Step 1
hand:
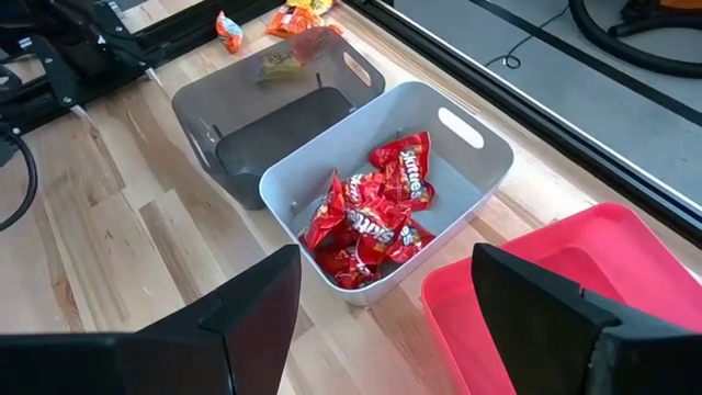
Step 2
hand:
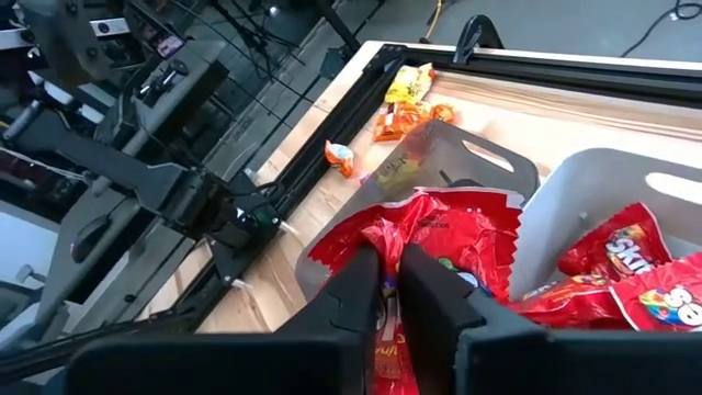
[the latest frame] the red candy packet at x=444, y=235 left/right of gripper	right
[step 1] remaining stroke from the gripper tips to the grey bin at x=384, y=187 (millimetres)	255
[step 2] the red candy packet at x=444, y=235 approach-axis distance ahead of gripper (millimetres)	21
